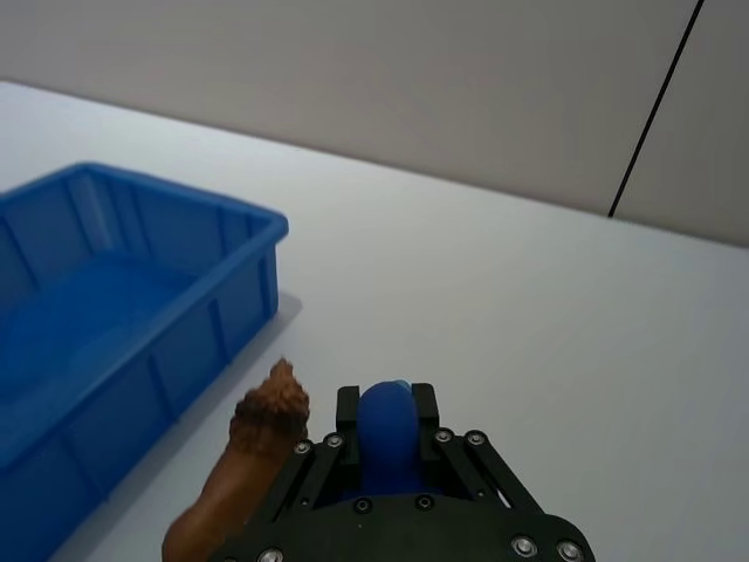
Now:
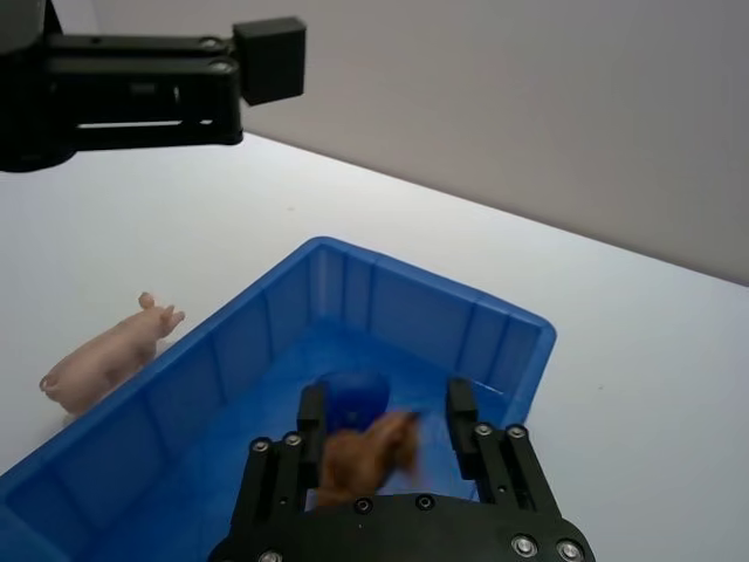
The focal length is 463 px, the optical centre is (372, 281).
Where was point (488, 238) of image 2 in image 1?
[311, 178]
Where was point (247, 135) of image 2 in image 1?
[92, 106]
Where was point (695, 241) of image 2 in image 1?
[505, 166]
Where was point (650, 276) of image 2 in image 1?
[461, 200]
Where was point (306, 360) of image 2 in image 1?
[79, 288]
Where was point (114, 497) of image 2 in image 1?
out of view
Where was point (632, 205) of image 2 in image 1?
[445, 136]
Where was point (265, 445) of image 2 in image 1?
on the gripper
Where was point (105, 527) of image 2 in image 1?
out of view
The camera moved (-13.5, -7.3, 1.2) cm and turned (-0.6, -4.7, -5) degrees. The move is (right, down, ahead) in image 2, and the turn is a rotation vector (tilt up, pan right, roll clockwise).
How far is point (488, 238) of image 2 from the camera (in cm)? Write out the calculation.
Match in image 1: (311, 178)
Lens distortion: small
With the camera's turn undone = (311, 178) rotated by (0.6, 4.7, 5) degrees = (359, 170)
Disparity in x = 359 − 488 = -129 px
Pixels from centre = 359 − 372 = -13 px
Depth = (focal length × move right − pixels from centre × move ahead) / disparity = (463 × (-13.5) − (-13) × 1.2) / (-129) = (-6250.5 − (-15.6)) / (-129) = -6234.9 / (-129) = 48.3 cm
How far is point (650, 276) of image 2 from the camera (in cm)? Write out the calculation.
Match in image 1: (461, 200)
Lens distortion: small
With the camera's turn undone = (461, 200) rotated by (0.6, 4.7, 5) degrees = (508, 203)
Disparity in x = 508 − 650 = -142 px
Pixels from centre = 508 − 372 = 136 px
Depth = (focal length × move right − pixels from centre × move ahead) / disparity = (463 × (-13.5) − 136 × 1.2) / (-142) = (-6250.5 − 163.2) / (-142) = -6413.7 / (-142) = 45.2 cm
